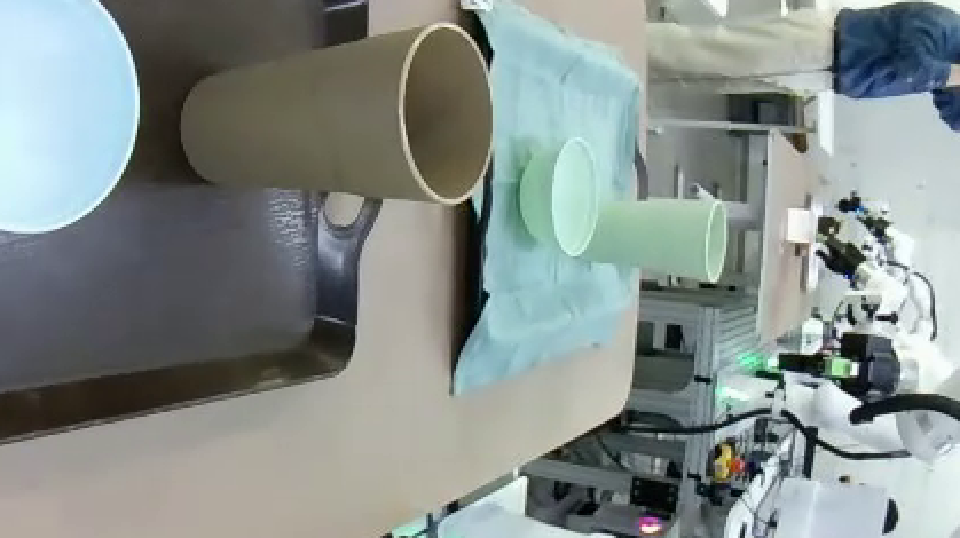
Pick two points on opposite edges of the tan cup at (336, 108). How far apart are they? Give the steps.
Real span ≈ 7.4 cm
Edge pixels: (336, 46), (336, 191)
Span in the image = 191 - 46 = 145 px
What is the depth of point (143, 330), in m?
0.497
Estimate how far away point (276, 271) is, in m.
0.592
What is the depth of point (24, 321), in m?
0.423
